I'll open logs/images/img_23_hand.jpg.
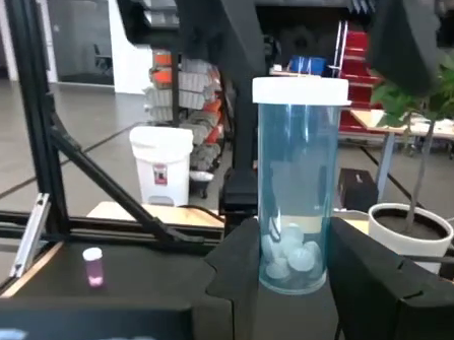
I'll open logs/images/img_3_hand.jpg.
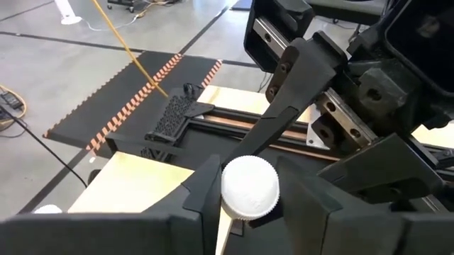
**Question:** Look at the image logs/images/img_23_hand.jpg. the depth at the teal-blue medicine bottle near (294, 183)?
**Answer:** From where the picture was taken, the teal-blue medicine bottle near (294, 183) is about 0.09 m away.

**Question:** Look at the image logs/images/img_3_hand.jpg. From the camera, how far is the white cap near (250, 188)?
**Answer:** The estimated depth of the white cap near (250, 188) from the camera is 0.09 m.

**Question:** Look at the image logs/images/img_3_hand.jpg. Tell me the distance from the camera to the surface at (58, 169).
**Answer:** The z-distance from the camera to the surface at (58, 169) is 1.55 m.

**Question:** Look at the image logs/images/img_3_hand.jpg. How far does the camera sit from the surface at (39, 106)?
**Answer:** The distance from the camera to the surface at (39, 106) is 2.05 m.

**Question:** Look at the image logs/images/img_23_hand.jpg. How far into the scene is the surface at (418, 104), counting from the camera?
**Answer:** In camera coordinates, the surface at (418, 104) has a depth of 0.45 m.

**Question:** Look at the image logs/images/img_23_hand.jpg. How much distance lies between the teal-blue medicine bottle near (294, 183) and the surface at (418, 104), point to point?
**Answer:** The segment joining the teal-blue medicine bottle near (294, 183) and the surface at (418, 104) has a length of 0.45 m.

